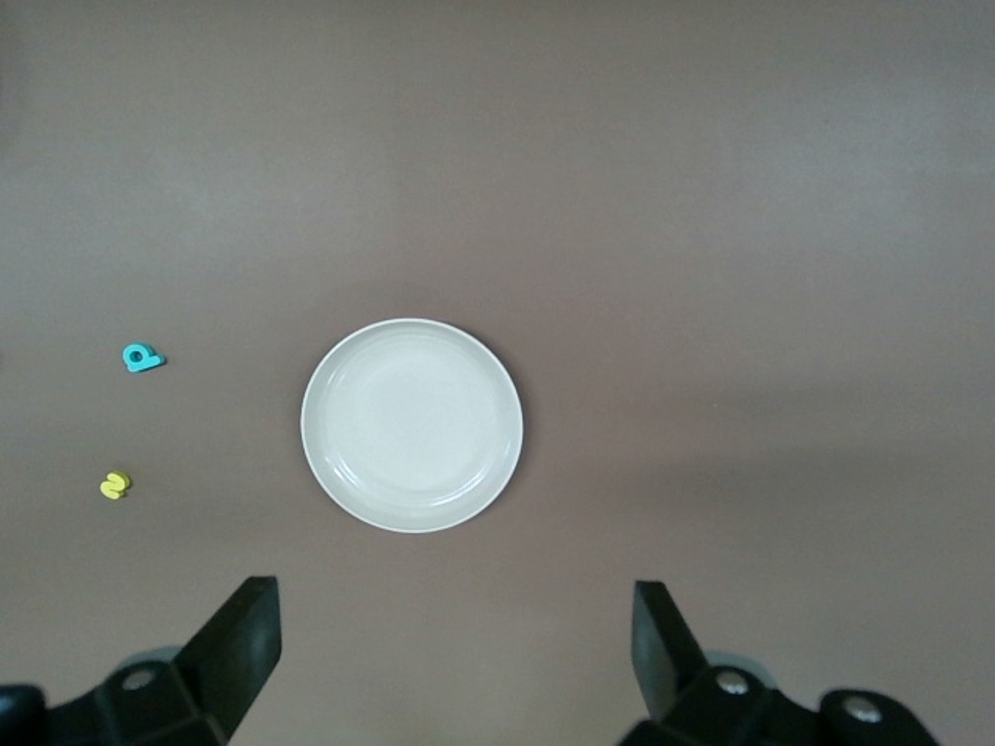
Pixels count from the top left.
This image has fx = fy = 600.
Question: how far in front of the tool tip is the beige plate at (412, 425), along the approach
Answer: 39.3cm

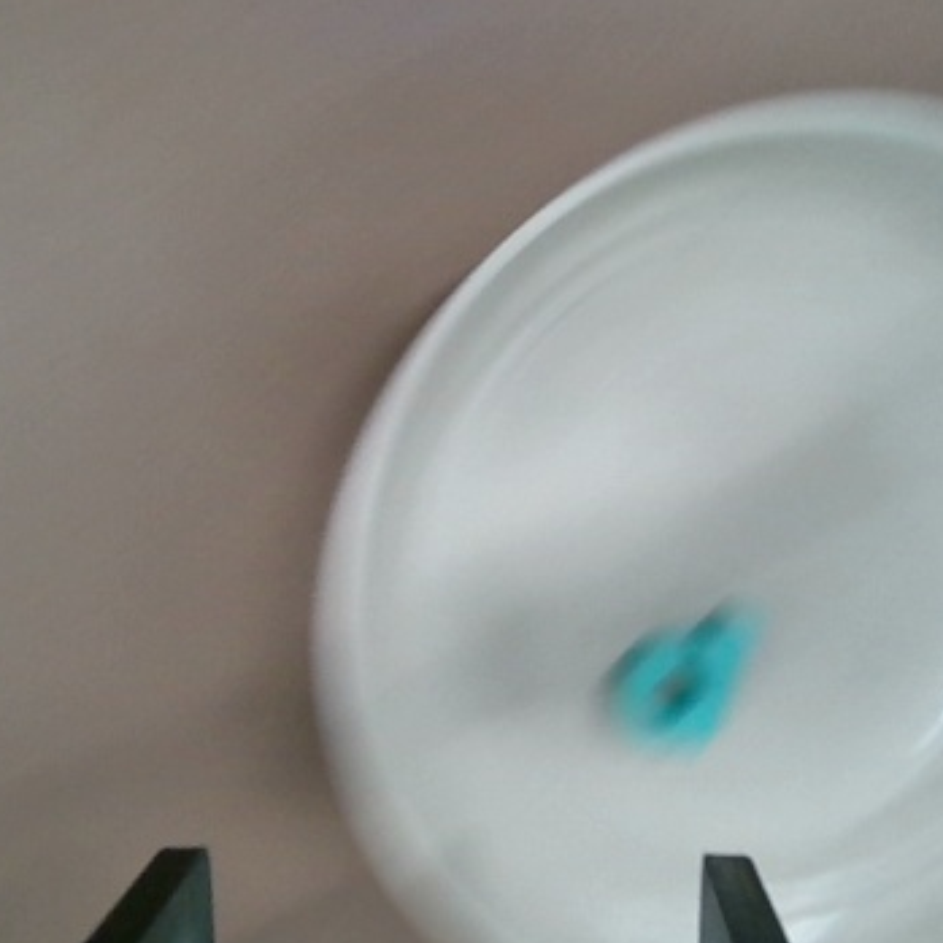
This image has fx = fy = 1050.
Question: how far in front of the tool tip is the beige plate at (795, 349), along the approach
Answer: 6.9cm

